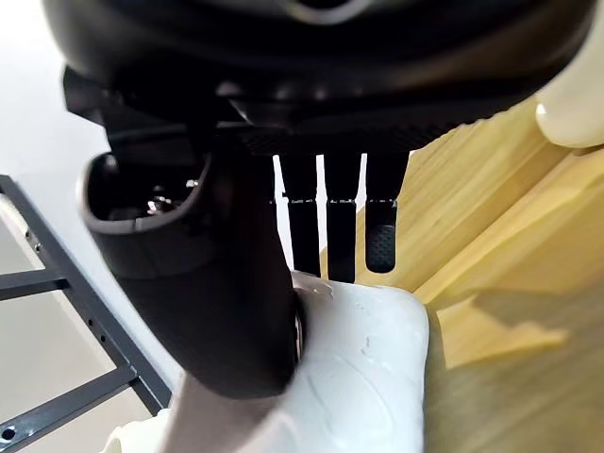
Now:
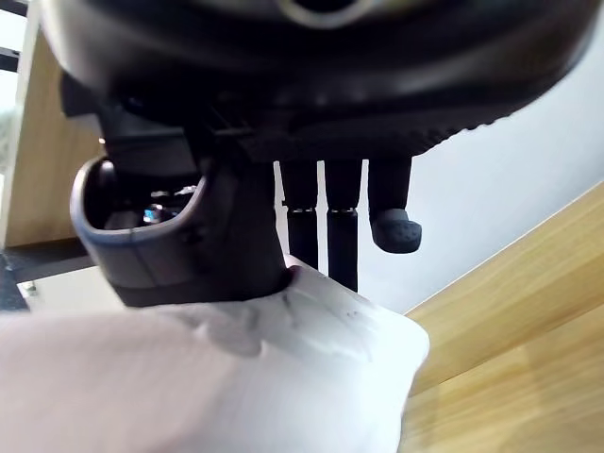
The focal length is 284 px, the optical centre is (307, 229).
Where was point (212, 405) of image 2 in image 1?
out of view
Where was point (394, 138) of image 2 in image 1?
on the gripper
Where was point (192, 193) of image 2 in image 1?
moved
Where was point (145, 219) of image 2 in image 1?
moved
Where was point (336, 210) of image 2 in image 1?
moved
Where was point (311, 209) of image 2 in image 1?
moved
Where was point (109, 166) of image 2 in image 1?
on the gripper
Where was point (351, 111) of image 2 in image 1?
on the gripper
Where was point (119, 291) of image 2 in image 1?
on the gripper
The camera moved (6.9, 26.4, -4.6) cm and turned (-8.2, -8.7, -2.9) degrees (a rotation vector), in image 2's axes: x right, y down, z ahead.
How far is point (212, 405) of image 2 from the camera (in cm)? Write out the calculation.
Same point in image 1: out of view, so can't triangulate
Depth by eye ≈ 6.7 cm
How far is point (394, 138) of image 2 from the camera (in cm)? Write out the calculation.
Same point in image 1: it moves with the camera, so can't triangulate
Depth by eye ≈ 7.0 cm
